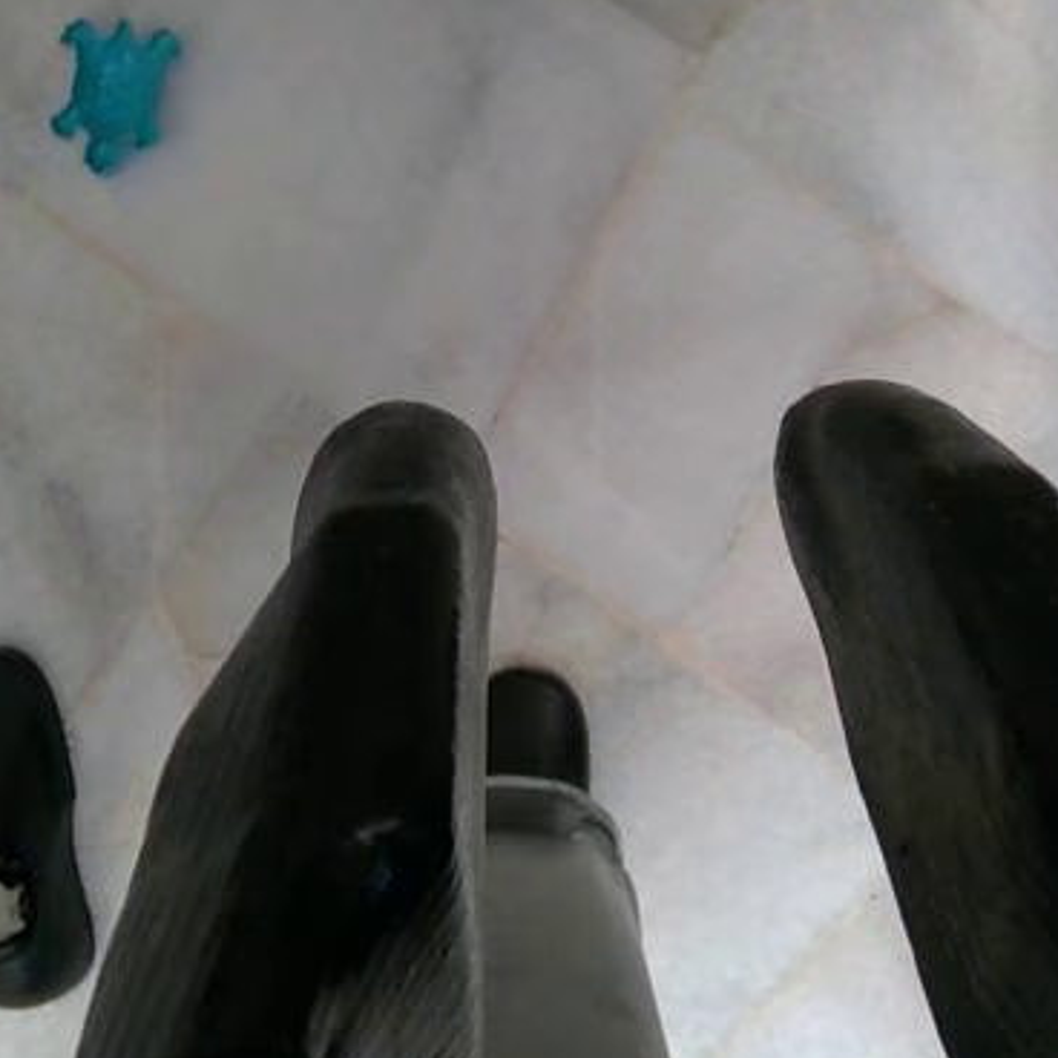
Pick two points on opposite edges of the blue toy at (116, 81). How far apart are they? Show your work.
Actual size ≈ 9.0 cm
Opposite edges: (105, 172), (124, 21)
Size in the image = √((124 − 105)² + (172 − 21)²) = 152 px
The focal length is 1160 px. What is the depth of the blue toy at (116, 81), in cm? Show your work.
Depth = focal length × actual size ÷ size in the image = 1160 × 9.0 ÷ 152 = 68.7 cm
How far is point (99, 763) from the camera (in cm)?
65.3
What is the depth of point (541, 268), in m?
0.663
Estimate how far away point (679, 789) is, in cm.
62.8
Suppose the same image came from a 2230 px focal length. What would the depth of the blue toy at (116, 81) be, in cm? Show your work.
Depth = focal length × actual size ÷ size in the image = 2230 × 9.0 ÷ 152 = 132.0 cm
